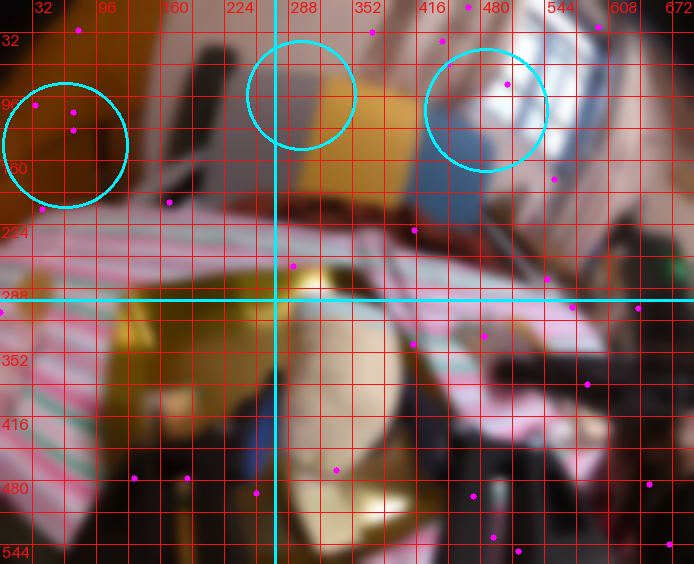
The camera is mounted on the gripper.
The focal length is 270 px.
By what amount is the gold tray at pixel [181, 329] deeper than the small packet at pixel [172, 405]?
7.9 cm.

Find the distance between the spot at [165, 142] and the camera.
94.6 cm.

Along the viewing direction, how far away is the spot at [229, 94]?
68.7 cm.

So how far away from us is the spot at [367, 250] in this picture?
46.0 cm.

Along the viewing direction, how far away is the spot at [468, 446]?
6.4 cm.

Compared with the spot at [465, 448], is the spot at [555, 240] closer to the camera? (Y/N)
N.

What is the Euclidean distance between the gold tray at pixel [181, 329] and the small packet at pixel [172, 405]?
10.3 cm.

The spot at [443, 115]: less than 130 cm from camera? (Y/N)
Y.

